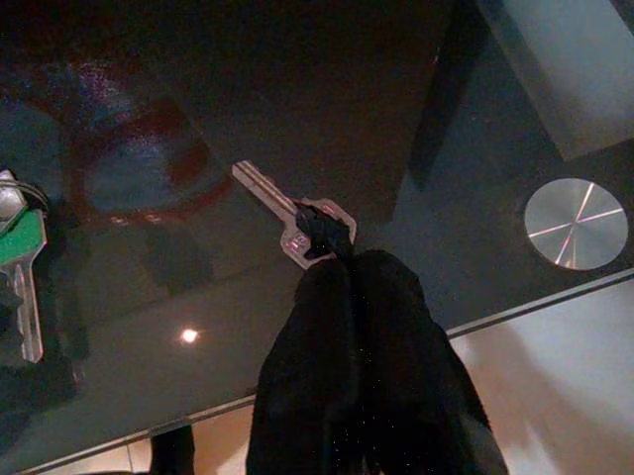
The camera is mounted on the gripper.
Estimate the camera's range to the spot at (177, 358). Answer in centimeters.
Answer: 12.6 cm
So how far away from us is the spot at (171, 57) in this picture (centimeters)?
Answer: 16.2 cm
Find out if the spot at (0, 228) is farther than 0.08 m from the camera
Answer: Yes
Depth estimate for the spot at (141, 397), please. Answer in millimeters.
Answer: 123 mm
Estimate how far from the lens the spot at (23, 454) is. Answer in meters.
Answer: 0.122 m
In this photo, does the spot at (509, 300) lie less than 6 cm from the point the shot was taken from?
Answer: No
